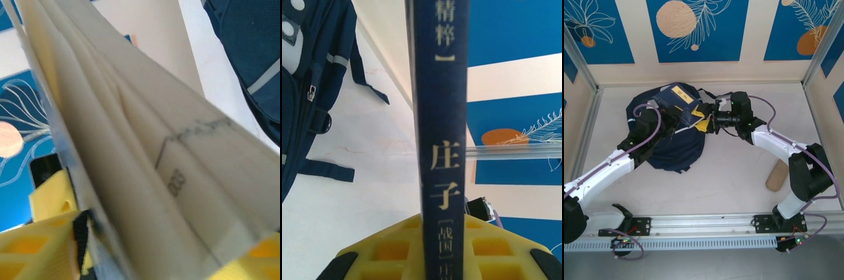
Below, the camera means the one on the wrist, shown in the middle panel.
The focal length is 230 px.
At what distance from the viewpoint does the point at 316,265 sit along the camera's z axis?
1.164 ft

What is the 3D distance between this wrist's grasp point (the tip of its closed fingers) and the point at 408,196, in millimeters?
545

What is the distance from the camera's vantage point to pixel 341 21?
33.5 cm

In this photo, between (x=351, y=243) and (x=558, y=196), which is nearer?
(x=351, y=243)

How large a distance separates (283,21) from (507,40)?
15.84 inches

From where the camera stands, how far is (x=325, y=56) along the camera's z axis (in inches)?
12.34

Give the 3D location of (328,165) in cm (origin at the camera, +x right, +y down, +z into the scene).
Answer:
(-14.9, 4.1, 37.8)

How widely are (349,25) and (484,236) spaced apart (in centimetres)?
36.0

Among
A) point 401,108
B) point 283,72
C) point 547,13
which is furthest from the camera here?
point 401,108

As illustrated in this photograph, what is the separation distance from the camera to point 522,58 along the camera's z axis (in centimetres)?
49.8

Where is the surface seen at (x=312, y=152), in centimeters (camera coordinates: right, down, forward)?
(-16.4, 1.9, 35.7)

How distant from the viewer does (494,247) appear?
0.222 ft

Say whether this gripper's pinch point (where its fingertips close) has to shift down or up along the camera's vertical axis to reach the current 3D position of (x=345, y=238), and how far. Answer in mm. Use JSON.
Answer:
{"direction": "down", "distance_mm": 138}

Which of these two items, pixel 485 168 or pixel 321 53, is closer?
pixel 321 53

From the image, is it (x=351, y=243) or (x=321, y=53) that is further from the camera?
(x=351, y=243)

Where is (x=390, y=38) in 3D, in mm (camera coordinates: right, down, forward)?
(-71, -228, 519)

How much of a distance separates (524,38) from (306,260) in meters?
0.55

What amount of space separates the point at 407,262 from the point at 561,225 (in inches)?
29.82

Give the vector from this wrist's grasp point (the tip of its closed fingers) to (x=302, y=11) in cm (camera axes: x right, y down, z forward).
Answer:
(-14.6, -18.2, 17.8)

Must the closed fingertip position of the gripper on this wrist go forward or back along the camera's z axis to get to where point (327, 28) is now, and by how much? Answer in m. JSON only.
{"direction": "forward", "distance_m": 0.217}

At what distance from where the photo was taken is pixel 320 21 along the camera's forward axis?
0.30 m

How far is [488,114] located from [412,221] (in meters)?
0.65

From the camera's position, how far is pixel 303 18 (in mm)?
272

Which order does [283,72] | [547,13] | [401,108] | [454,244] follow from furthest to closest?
[401,108]
[547,13]
[283,72]
[454,244]

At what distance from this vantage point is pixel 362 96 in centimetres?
47.2

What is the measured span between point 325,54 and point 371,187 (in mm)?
274

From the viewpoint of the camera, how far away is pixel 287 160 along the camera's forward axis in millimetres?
253
